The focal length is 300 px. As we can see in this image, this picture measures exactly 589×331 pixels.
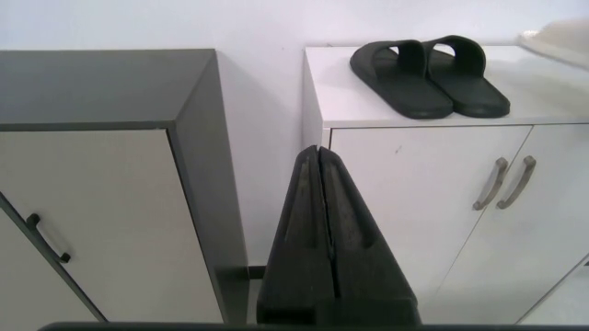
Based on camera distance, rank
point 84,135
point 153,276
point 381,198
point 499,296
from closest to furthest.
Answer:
point 84,135
point 381,198
point 153,276
point 499,296

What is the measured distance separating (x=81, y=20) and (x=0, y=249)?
433mm

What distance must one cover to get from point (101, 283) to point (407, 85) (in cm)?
66.1

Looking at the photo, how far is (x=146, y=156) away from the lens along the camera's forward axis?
38.5 centimetres

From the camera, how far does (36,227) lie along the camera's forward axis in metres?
0.47

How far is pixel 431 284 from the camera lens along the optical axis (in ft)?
2.16

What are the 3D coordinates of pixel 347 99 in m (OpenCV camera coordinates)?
(0.077, -0.097, 0.420)

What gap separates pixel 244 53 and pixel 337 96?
28.2cm

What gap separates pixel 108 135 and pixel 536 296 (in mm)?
977

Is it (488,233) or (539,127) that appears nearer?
(539,127)

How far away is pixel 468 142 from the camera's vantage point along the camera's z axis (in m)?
0.41

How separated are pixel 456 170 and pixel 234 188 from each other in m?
0.54

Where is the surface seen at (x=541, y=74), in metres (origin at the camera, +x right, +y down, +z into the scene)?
(0.445, -0.170, 0.525)

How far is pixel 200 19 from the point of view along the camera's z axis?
570 mm

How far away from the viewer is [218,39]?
1.953 feet

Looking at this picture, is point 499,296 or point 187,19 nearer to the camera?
point 187,19

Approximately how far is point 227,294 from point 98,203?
37.9 centimetres

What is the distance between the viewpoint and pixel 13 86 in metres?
0.44

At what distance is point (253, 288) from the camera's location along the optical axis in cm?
108.3

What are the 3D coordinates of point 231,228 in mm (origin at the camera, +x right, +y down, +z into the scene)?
(-155, 151, 758)

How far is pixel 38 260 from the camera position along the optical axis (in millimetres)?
526

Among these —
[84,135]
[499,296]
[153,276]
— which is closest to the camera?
[84,135]

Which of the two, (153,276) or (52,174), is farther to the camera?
(153,276)
